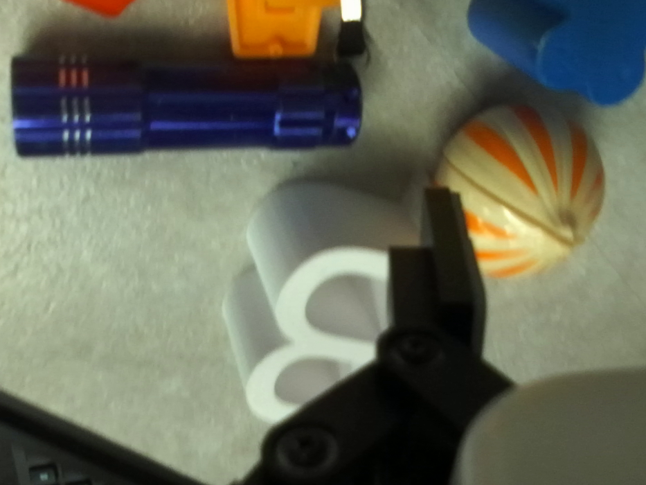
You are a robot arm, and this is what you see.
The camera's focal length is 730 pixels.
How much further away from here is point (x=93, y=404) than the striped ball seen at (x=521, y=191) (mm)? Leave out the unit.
48
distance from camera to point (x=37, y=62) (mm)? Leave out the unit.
176
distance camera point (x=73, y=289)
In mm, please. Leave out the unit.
229
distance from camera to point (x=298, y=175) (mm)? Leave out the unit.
230
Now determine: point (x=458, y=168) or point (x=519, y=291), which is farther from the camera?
point (x=519, y=291)
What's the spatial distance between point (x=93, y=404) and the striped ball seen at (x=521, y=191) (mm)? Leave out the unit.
157
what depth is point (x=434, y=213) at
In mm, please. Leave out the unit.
135
